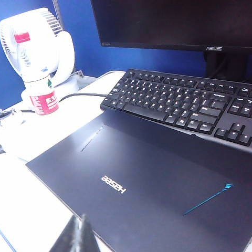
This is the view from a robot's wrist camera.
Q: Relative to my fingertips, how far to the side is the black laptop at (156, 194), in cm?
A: right 8.3 centimetres
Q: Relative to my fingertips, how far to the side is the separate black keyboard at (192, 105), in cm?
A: right 18.7 centimetres
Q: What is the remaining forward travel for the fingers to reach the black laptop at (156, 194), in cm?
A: around 17.8 centimetres
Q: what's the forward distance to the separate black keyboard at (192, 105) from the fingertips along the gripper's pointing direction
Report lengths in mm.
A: around 379 millimetres
